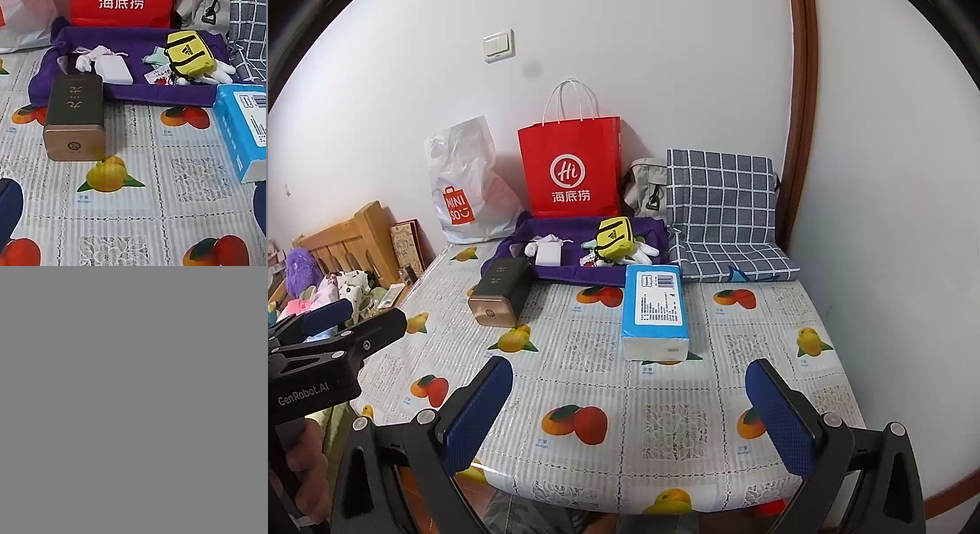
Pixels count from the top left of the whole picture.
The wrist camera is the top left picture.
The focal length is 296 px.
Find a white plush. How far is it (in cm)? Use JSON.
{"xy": [220, 71], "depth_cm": 51.3}
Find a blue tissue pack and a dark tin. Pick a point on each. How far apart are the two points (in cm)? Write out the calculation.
Blue tissue pack: pixel (256, 134), depth ≈ 38.5 cm
Dark tin: pixel (74, 119), depth ≈ 37.9 cm
Offset across the image ≈ 24.8 cm
Depth offset = 38.5 - 37.9 = 0.6 cm
Straight-line distance = √(offset across the image² + depth offset²) = √(24.8² + 0.6²) = 24.8 cm
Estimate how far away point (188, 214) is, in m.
0.35
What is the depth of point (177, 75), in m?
0.51
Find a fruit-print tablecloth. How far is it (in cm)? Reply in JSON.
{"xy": [119, 246], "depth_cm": 31.3}
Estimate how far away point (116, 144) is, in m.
0.44
